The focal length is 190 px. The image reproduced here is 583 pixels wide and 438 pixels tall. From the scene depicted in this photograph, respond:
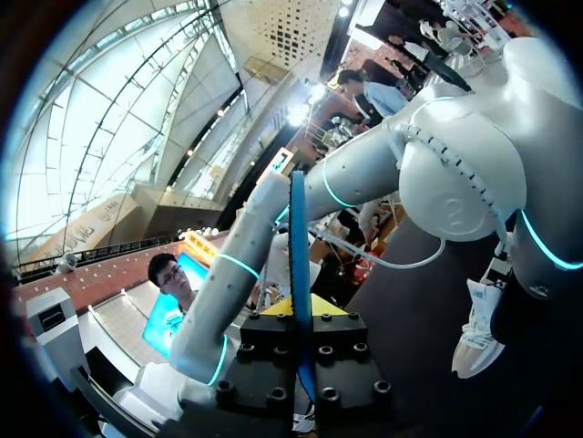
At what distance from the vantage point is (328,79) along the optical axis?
5.299m

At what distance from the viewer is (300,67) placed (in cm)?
504.1

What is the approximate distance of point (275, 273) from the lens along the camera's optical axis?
156.2cm

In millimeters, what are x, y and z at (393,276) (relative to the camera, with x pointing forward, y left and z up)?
(711, -367, -212)

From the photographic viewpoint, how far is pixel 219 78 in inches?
152.21

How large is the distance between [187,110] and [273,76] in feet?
10.402

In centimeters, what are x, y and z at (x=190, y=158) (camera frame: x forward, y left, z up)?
(488.7, 349.6, 202.7)

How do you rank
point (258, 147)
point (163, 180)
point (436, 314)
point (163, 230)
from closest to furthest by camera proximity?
point (436, 314)
point (163, 180)
point (163, 230)
point (258, 147)

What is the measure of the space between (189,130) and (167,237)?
3368 millimetres

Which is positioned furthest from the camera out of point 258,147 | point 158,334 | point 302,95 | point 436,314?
point 258,147

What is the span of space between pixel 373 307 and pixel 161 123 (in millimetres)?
5476

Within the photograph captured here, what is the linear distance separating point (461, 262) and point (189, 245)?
5.511 m

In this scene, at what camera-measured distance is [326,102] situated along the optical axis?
568.0 centimetres

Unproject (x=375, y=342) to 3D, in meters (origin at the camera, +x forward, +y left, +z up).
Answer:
(0.555, -0.252, -0.419)

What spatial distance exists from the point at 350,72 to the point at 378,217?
6.879 feet

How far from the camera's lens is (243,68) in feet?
14.064

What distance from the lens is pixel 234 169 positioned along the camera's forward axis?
6.535 meters

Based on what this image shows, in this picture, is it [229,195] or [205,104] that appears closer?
[205,104]

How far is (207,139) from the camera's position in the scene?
5.034m

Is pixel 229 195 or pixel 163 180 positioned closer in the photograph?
pixel 163 180

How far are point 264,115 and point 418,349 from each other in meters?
7.169

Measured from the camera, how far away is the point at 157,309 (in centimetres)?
116.5

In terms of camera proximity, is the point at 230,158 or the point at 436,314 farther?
the point at 230,158
